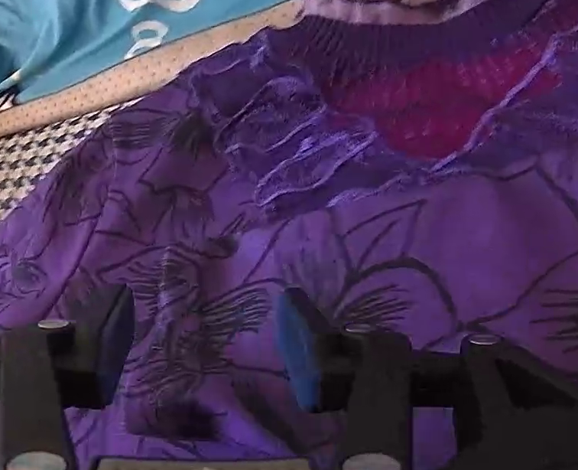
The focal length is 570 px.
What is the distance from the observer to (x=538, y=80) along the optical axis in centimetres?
22.8

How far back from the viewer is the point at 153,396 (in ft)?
0.74

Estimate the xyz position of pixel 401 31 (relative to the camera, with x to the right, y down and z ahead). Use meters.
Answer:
(0.059, -0.101, 0.274)

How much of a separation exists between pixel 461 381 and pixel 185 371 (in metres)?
0.16

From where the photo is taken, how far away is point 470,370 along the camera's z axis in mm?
85

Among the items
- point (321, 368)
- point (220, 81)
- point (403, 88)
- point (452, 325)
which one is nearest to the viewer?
point (321, 368)

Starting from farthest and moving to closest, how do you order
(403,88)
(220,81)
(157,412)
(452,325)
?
(220,81)
(403,88)
(157,412)
(452,325)

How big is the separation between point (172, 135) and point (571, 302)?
21.9 cm

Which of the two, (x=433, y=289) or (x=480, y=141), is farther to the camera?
(x=480, y=141)

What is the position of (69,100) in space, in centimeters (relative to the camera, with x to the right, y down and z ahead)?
(-18.5, -11.2, 44.7)

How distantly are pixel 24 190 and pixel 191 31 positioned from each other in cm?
18.0

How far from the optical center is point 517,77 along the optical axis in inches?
9.26

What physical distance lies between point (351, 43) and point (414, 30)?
3.4 cm

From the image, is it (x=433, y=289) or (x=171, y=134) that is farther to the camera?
(x=171, y=134)

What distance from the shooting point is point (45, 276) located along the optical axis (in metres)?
0.31

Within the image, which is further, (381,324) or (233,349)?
(233,349)

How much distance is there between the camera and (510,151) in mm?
215

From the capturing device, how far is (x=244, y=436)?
0.649 feet

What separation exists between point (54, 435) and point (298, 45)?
0.862 feet

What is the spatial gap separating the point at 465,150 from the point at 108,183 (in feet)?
0.66

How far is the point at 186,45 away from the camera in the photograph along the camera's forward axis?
1.261 feet

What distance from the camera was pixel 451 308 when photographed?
0.617ft

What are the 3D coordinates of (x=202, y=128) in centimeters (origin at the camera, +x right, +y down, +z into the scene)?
(-4.6, -5.7, 29.9)
